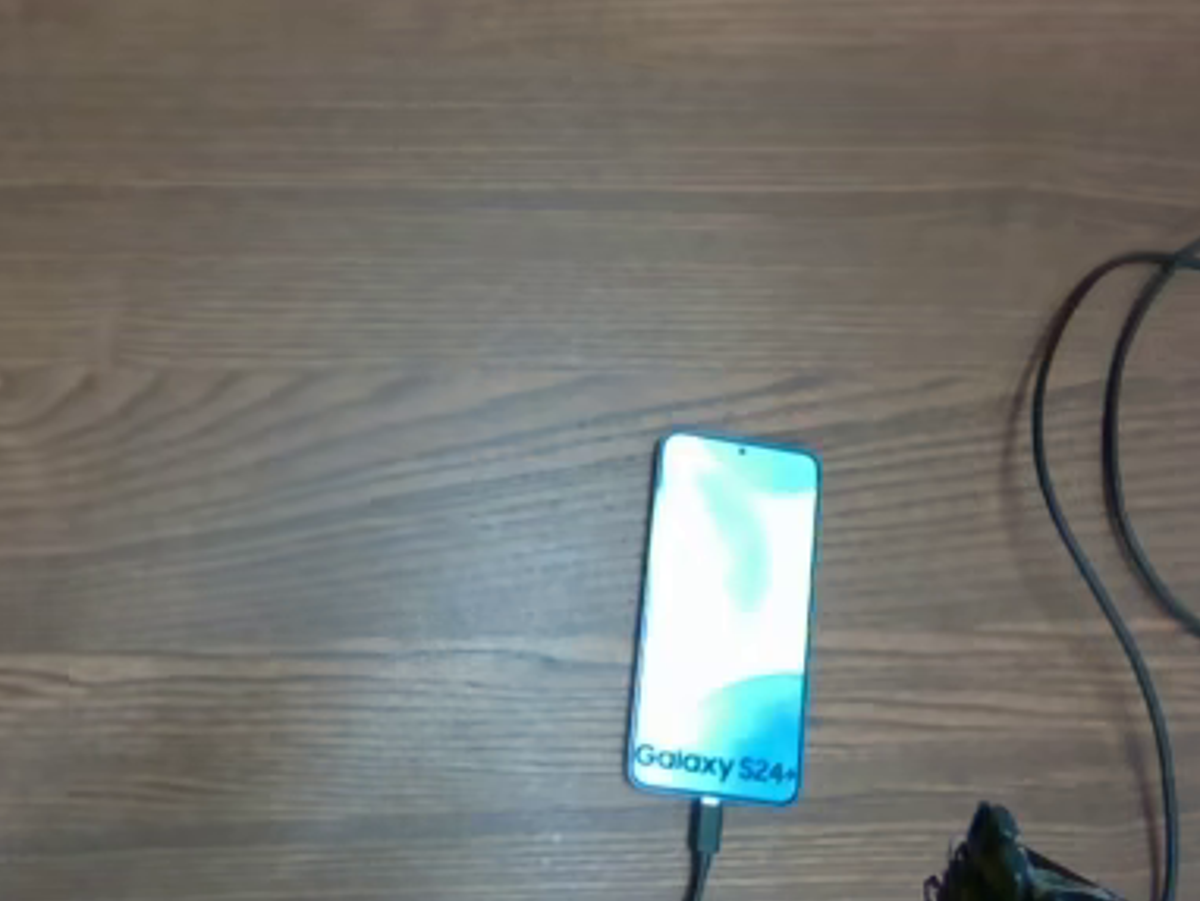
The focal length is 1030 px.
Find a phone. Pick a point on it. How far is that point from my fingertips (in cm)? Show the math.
Where the fingertips would meet: at (463, 886), depth ≈ 9.5 cm
Phone: at (730, 616), depth ≈ 44.6 cm
Ahead = object depth − fingertip depth = 44.6 − 9.5 = 35.1 cm
Right of the fingertips ≈ 11.3 cm
Down from the fingertips ≈ 0.6 cm
Straight-line distance = √(ahead² + right² + down²) = √(35.1² + 11.3² + 0.6²) = 36.9 cm
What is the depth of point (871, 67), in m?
0.520
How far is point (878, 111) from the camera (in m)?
0.515
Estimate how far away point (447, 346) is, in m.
0.465
